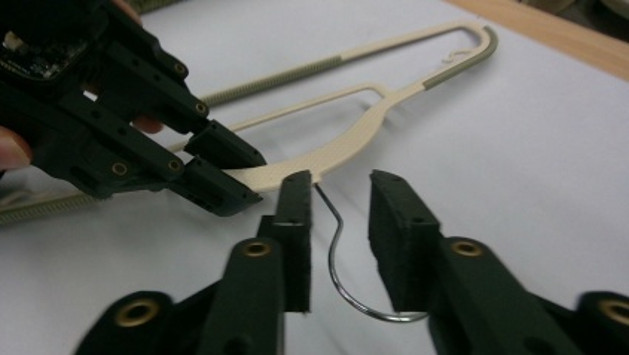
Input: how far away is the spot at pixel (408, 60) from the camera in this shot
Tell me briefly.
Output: 26.6 cm, roughly.
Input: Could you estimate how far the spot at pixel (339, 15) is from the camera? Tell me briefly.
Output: Approximately 31.3 cm.
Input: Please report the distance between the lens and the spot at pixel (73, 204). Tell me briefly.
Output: I'd say 19.0 cm.
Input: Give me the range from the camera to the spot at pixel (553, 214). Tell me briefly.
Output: Its depth is about 17.8 cm.
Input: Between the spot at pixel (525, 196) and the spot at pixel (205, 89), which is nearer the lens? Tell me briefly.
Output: The spot at pixel (525, 196), by the look of it.
